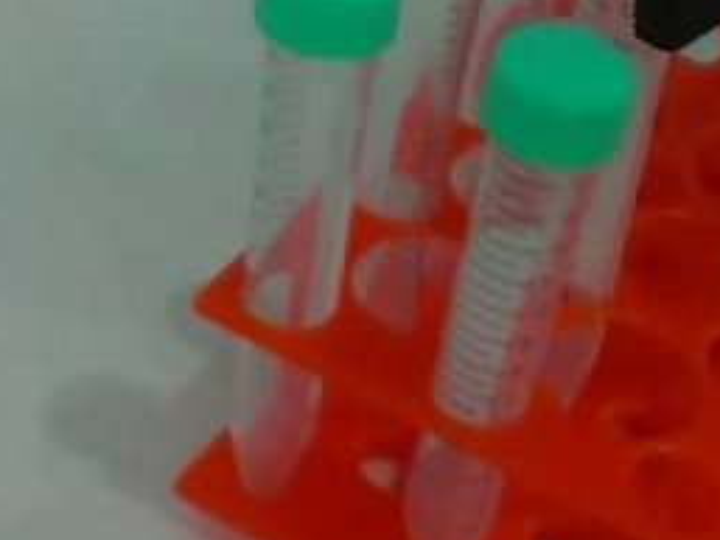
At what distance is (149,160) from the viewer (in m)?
0.39

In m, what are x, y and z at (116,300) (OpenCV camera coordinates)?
(-0.049, 0.006, 0.354)

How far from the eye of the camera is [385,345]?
0.28m

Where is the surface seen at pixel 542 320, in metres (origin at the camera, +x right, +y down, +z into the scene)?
(0.028, 0.008, 0.262)

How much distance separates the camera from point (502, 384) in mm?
268

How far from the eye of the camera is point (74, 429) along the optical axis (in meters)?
0.33

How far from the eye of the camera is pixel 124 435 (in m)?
0.33

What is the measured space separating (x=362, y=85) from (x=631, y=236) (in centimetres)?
8.4

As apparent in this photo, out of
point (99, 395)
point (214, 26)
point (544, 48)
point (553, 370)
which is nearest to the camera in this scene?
point (544, 48)

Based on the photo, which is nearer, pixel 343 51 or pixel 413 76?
pixel 343 51

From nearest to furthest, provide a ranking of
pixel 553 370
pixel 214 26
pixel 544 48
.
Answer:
1. pixel 544 48
2. pixel 553 370
3. pixel 214 26

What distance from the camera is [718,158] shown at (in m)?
0.34

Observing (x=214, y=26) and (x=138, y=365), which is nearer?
(x=138, y=365)

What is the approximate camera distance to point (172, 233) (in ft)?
1.22

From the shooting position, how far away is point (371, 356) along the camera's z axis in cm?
28.0

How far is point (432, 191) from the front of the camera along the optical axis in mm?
302

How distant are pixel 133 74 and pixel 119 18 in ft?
0.07

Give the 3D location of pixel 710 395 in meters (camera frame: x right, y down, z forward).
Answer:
(0.059, 0.021, 0.283)

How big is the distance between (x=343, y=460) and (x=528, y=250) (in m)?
0.08

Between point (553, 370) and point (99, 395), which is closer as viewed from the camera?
point (553, 370)

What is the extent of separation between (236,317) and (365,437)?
51mm

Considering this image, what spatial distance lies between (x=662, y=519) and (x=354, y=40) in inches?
3.51

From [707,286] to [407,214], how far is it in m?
0.06
